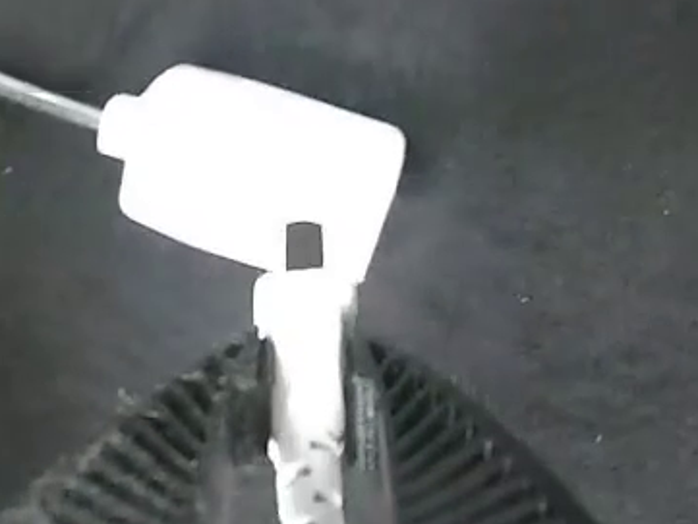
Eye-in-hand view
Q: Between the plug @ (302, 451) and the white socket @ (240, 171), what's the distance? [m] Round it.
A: It comes to 0.06 m.
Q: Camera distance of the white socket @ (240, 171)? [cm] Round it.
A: About 16 cm.
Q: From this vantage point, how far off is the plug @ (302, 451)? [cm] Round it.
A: Somewhere near 12 cm.
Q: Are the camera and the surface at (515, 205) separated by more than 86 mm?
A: yep
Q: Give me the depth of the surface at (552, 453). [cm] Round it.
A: 22 cm, roughly.
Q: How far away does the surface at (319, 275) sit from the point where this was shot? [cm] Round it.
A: Looks like 12 cm.
